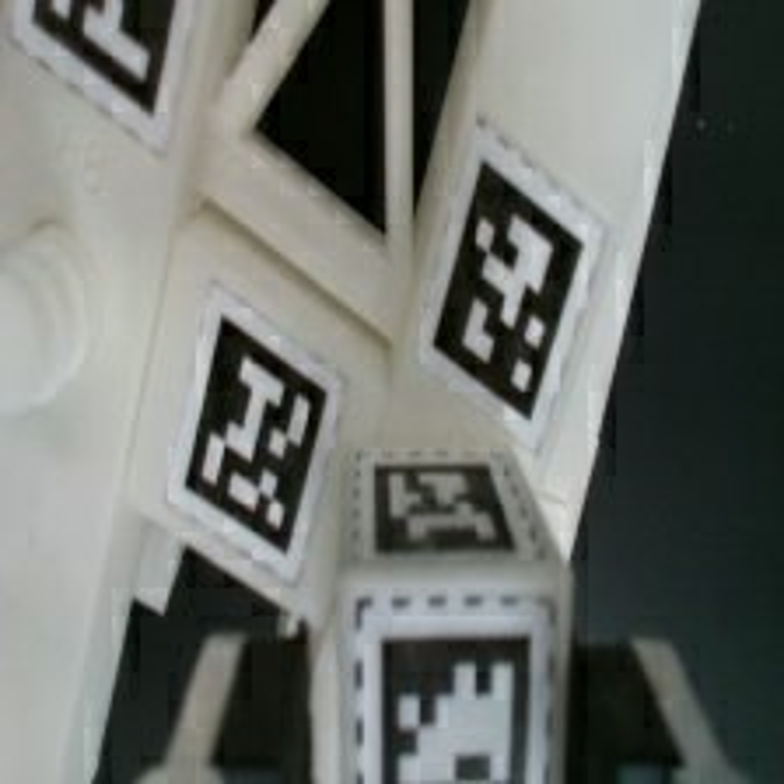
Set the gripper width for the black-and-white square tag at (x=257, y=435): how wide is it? My estimate is 1 in.
